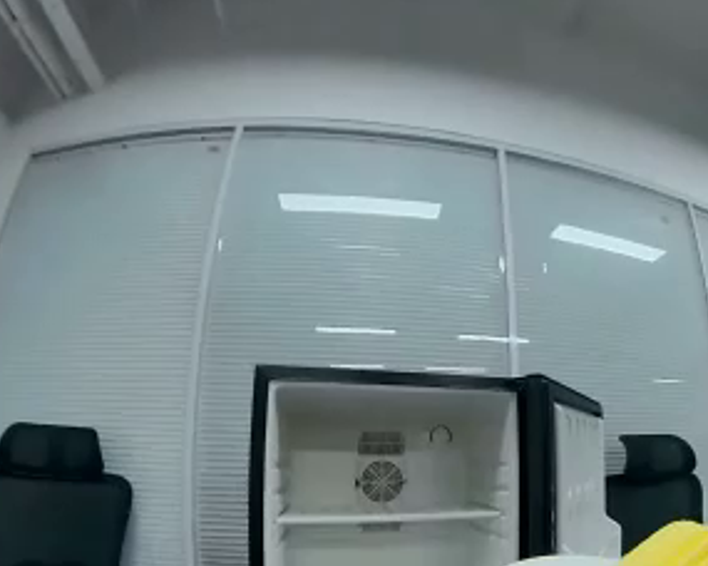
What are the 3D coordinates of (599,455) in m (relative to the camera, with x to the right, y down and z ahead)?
(0.523, 0.345, 0.624)

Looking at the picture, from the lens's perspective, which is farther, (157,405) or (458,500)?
(157,405)

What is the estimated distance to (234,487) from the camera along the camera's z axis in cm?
104.4

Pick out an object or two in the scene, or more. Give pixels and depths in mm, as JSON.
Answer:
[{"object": "open fridge", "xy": [383, 500], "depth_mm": 611}]

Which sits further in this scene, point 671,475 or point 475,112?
point 475,112

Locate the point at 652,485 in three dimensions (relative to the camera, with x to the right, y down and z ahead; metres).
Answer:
(0.994, 0.625, 0.866)

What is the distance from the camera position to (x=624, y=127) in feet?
5.812

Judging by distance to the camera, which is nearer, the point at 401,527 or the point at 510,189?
the point at 401,527

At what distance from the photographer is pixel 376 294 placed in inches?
51.58

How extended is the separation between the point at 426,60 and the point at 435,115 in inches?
15.86

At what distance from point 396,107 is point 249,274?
97.7 cm

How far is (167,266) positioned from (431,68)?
4.864ft

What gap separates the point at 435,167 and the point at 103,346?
1.402 meters

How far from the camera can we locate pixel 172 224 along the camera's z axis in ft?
4.739

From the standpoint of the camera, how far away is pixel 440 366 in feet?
3.939

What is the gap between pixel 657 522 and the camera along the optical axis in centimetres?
78.8

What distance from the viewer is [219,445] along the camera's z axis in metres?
1.101

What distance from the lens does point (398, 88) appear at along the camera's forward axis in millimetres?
1761
